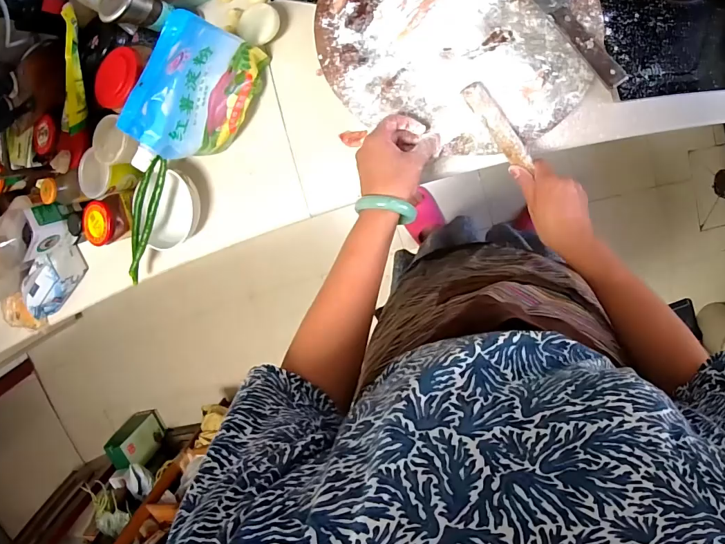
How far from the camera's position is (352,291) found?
407 millimetres

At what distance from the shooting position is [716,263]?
1206mm

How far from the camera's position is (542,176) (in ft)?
1.479

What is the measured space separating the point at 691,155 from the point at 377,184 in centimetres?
139.0

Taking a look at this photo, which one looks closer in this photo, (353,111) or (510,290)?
(510,290)

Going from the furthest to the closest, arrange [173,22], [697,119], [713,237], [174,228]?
[713,237] > [174,228] > [697,119] > [173,22]

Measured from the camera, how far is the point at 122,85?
1.464ft

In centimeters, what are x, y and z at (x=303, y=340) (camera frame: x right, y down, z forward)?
(-5.7, 6.5, 40.5)

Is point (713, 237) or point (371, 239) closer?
point (371, 239)

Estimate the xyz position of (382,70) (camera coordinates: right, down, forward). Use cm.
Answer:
(1.5, -25.2, 49.1)

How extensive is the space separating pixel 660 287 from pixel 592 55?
1.258 metres

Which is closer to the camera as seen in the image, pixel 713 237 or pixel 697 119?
pixel 697 119

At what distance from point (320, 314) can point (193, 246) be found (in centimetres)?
35.8

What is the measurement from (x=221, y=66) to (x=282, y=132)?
0.140 m

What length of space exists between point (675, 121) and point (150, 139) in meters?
0.698

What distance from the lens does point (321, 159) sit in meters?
0.589

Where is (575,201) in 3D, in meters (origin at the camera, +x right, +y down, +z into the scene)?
(0.236, -0.083, 0.431)

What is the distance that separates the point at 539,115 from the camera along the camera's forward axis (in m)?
0.465

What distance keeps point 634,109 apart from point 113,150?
28.18 inches

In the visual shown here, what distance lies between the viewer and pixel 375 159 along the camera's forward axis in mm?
436

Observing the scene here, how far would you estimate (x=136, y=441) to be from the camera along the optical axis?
61.94 inches

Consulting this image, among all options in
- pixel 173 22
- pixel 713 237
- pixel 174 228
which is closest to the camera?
pixel 173 22

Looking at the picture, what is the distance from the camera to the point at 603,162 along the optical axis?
49.16 inches
